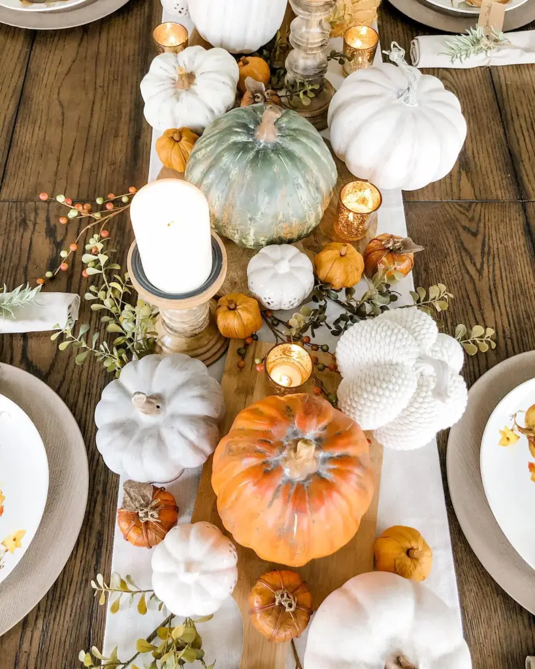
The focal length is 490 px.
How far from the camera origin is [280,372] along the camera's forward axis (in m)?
0.75

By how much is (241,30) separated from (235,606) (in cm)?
107

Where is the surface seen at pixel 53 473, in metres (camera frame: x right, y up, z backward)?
(-0.33, -0.21, -0.76)

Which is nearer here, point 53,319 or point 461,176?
point 53,319

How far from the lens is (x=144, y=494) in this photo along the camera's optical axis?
695mm

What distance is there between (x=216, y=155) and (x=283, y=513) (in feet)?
1.81

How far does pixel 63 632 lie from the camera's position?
697 millimetres

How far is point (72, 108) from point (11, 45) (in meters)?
0.29

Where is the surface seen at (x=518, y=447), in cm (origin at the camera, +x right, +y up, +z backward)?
(39, -18, -78)

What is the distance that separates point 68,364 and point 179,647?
1.61 feet

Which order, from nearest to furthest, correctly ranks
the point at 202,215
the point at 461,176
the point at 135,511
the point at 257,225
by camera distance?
1. the point at 202,215
2. the point at 135,511
3. the point at 257,225
4. the point at 461,176

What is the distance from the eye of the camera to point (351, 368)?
2.35 ft

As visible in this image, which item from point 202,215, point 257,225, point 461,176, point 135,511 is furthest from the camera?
point 461,176

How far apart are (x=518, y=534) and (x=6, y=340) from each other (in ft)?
2.95

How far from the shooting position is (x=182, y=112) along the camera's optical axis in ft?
3.09

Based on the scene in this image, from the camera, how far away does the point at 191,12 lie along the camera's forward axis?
1.04 metres

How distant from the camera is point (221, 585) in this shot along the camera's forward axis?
606 millimetres

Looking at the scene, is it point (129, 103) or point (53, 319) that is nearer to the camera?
point (53, 319)

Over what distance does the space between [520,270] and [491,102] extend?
49 centimetres

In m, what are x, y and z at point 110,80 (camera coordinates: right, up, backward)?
(-0.39, 0.63, -1.21)

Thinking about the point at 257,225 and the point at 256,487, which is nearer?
the point at 256,487

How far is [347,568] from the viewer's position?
68 cm

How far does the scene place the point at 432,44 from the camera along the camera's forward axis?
123cm
